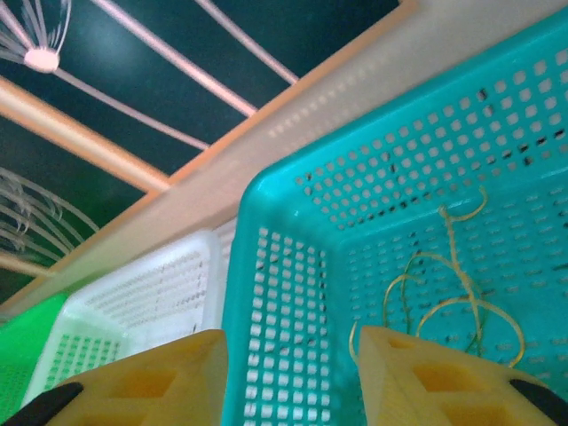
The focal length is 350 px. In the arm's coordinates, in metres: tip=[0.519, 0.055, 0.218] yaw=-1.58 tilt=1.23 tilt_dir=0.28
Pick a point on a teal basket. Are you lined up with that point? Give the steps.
Teal basket: at (335, 217)
Where the gripper would land if it went straight down: (493, 425)
Error right in the image ~ -0.069 m
Error up in the image ~ 0.169 m
Image right, in the arm's axes = (cos(yaw), sin(yaw)) = (cos(-1.58), sin(-1.58)) = (-0.009, -1.000)
Image up, in the arm's axes = (-sin(yaw), cos(yaw)) = (1.000, -0.009)
Move = error right * image right + error up * image up = -0.069 * (-0.009, -1.000) + 0.169 * (1.000, -0.009) = (0.170, 0.067) m
Target = tip + move = (0.519, 0.055) + (0.170, 0.067) = (0.689, 0.122) m
Distance to move = sqrt(0.170**2 + 0.067**2) = 0.183 m
Lined up (within 0.02 m)? 0.183 >= 0.02, so no
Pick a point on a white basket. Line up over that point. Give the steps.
White basket: at (164, 297)
Where the gripper would land if it went straight down: (493, 425)
Error right in the image ~ -0.325 m
Error up in the image ~ 0.165 m
Image right, in the arm's axes = (cos(yaw), sin(yaw)) = (cos(-1.58), sin(-1.58)) = (-0.009, -1.000)
Image up, in the arm's axes = (-sin(yaw), cos(yaw)) = (1.000, -0.009)
Move = error right * image right + error up * image up = -0.325 * (-0.009, -1.000) + 0.165 * (1.000, -0.009) = (0.168, 0.324) m
Target = tip + move = (0.519, 0.055) + (0.168, 0.324) = (0.687, 0.379) m
Distance to move = sqrt(0.168**2 + 0.324**2) = 0.365 m
Lined up before moving (within 0.02 m)? 0.365 >= 0.02, so no
